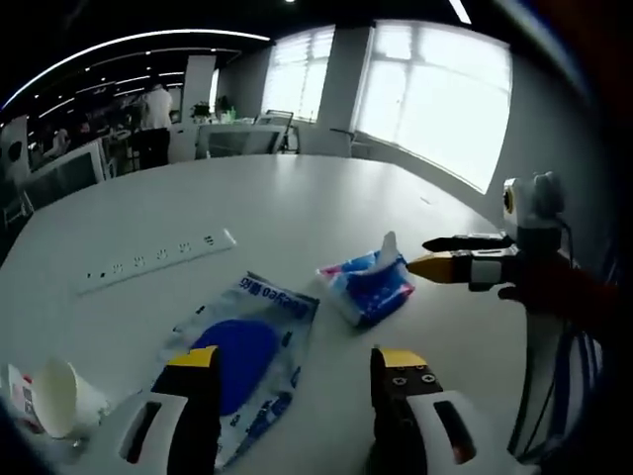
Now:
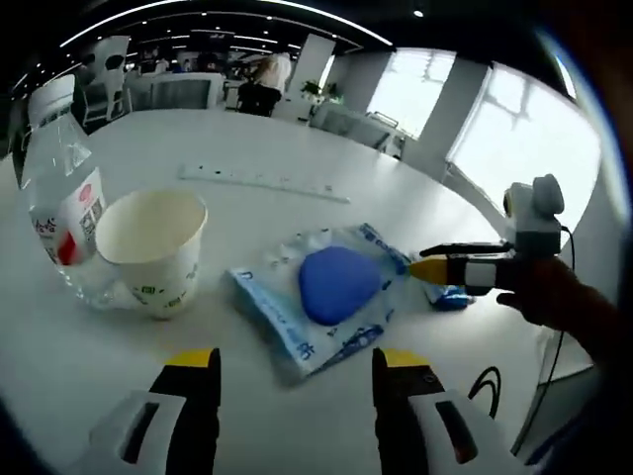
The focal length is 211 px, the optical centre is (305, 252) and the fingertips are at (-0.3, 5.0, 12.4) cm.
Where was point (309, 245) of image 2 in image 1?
[187, 337]
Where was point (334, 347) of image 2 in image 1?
[238, 438]
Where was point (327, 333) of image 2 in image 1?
[230, 424]
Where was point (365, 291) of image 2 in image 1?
[262, 359]
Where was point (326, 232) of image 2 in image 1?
[202, 311]
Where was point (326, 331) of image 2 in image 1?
[229, 420]
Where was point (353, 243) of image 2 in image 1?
[237, 309]
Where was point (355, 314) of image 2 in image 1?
[256, 391]
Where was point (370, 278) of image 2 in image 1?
[265, 341]
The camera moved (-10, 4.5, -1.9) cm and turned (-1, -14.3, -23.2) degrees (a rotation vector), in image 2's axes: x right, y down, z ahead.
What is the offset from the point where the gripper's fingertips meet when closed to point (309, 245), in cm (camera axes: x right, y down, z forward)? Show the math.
Match in image 1: (187, 337)
Lens distortion: too large to triangulate
Estimated depth ≈ 22.9 cm
Right of the camera = (x - centre x) · depth / focal length = (309 - 305) · 22.9 / 211 = 0.4 cm
Down from the camera = (y - centre y) · depth / focal length = (245 - 252) · 22.9 / 211 = -0.8 cm
Offset = (right, down, depth) - fingertips = (0.4, -0.8, 22.9) - (-0.3, 5.0, 12.4) = (0.7, -5.8, 10.5) cm
Between the fingers? no
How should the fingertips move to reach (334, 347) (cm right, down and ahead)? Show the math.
Match in image 1: (238, 438)
Lens distortion: too large to triangulate
Estimated depth ≈ 16.3 cm
Right of the camera ≈ 2.5 cm
Down from the camera ≈ 8.0 cm
Offset = (right, down, depth) - fingertips = (2.5, 8.0, 16.3) - (-0.3, 5.0, 12.4) = (2.8, 3.0, 3.9) cm
Between the fingers? no
